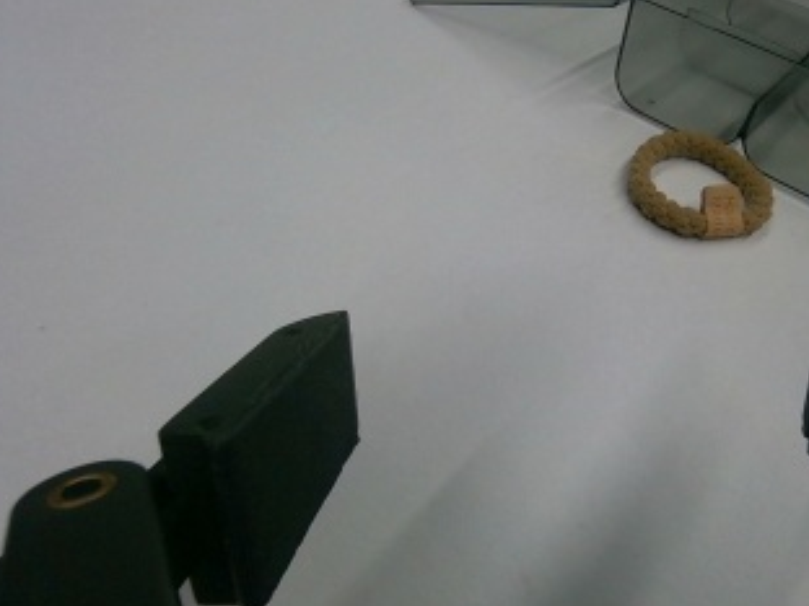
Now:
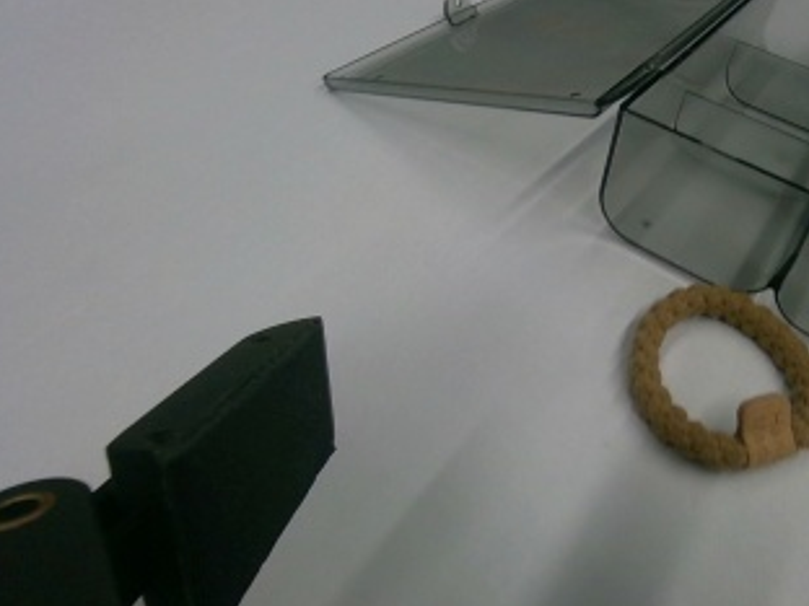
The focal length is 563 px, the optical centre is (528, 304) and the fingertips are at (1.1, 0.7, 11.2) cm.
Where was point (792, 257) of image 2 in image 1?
[754, 107]
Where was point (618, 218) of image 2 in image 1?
[631, 96]
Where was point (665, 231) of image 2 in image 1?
[663, 99]
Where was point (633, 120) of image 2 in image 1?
[642, 4]
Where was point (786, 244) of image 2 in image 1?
[750, 96]
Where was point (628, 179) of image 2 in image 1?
[643, 65]
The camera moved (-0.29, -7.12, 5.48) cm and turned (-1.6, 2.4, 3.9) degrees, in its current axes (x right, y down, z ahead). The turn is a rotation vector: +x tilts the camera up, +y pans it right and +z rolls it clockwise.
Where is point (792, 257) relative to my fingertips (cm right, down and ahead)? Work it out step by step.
Match in image 1: (754, 107)
Lens distortion: small
Corrected for the turn = (754, 107) rotated by (1.6, -2.4, -3.9) degrees = (715, 78)
Disparity in y = 78 - 257 = -179 px
Pixels from centre = 78 - 304 = -226 px
Depth = (focal length * move down - pixels from centre * move ahead) / disparity = (563 * (-7.12) - (-226) * 5.48) / (-179) = (-4008.56 - (-1238.48)) / (-179) = -2770.08 / (-179) = 15.5 cm
Right of the camera = (x - centre x) * depth / focal length = (792 - 528) * 15.5 / 563 = 7.3 cm
Down from the camera = (y - centre y) * depth / focal length = (257 - 304) * 15.5 / 563 = -1.3 cm
From the fingertips = (right, down, depth) - fingertips = (7.3, -1.3, 15.5) - (1.1, 0.7, 11.2) = (6.2, -2.0, 4.3) cm
Between the fingers? no
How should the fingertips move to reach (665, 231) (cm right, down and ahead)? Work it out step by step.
Match in image 1: (663, 99)
Lens distortion: small
Corrected for the turn = (663, 99) rotated by (1.6, -2.4, -3.9) degrees = (625, 75)
Disparity in y = 75 - 231 = -156 px
Pixels from centre = 75 - 304 = -229 px
Depth = (focal length * move down - pixels from centre * move ahead) / disparity = (563 * (-7.12) - (-229) * 5.48) / (-156) = (-4008.56 - (-1254.92)) / (-156) = -2753.64 / (-156) = 17.7 cm
Right of the camera = (x - centre x) * depth / focal length = (665 - 528) * 17.7 / 563 = 4.3 cm
Down from the camera = (y - centre y) * depth / focal length = (231 - 304) * 17.7 / 563 = -2.3 cm
From the fingertips = (right, down, depth) - fingertips = (4.3, -2.3, 17.7) - (1.1, 0.7, 11.2) = (3.2, -3.0, 6.5) cm
Between the fingers? no
